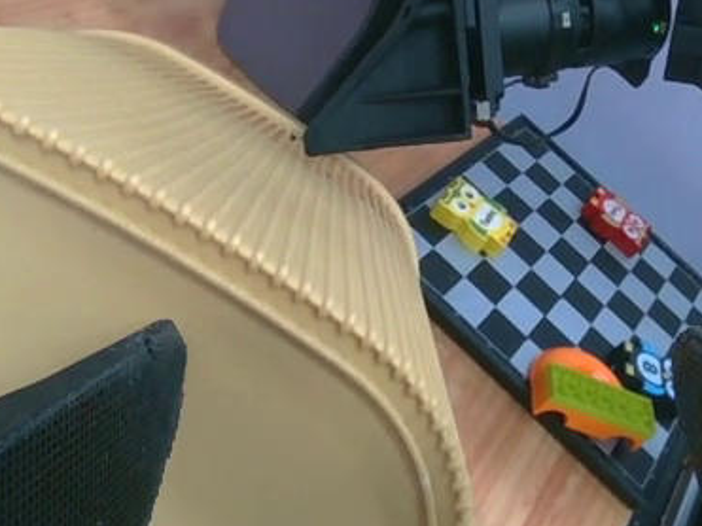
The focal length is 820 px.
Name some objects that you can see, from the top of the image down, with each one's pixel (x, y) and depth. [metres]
red toy car: [606, 214], 0.815 m
yellow toy car: [477, 220], 0.713 m
orange and green toy: [574, 385], 0.621 m

